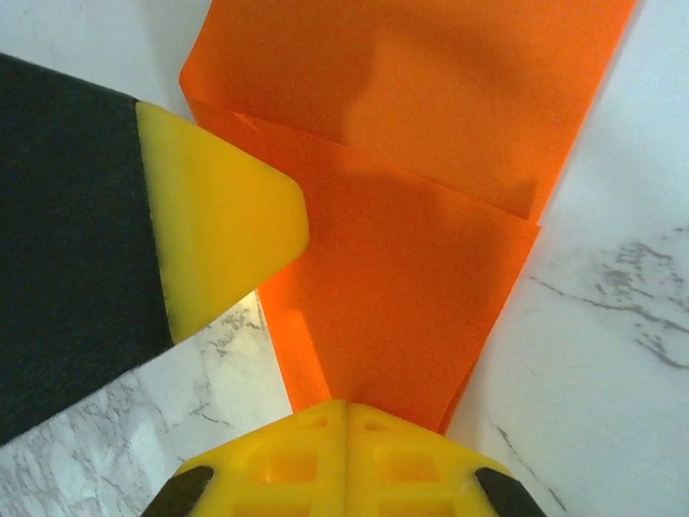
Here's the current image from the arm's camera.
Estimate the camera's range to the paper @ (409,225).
0.084 m
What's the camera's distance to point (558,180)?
0.069 m
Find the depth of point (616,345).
0.066 m
